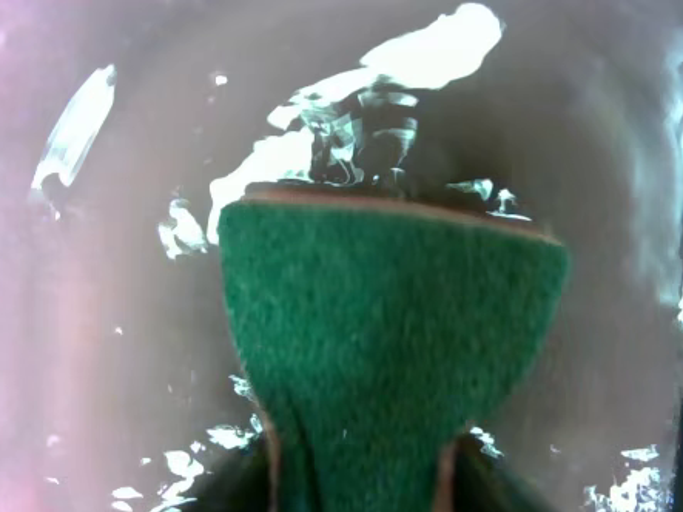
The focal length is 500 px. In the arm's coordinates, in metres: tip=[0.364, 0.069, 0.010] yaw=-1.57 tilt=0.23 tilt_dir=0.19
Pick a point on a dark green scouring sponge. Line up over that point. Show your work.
Dark green scouring sponge: pixel (392, 293)
Where the gripper would land: (358, 459)
Offset right in the picture ≈ 0.005 m
Offset up in the picture ≈ 0.034 m
Picture right, in the arm's axes = (cos(yaw), sin(yaw)) = (cos(-1.57), sin(-1.57)) = (0.001, -1.000)
Picture up, in the arm's axes = (-sin(yaw), cos(yaw)) = (1.000, 0.001)
Move = offset right · picture right + offset up · picture up = 0.005 · (0.001, -1.000) + 0.034 · (1.000, 0.001) = (0.034, -0.005) m
Target = tip + move = (0.364, 0.069) + (0.034, -0.005) = (0.398, 0.064) m
Length of the move = √(0.034² + (-0.005)²) = 0.034 m
Already lined up (within 0.02 m)? 0.034 ≥ 0.02, so no
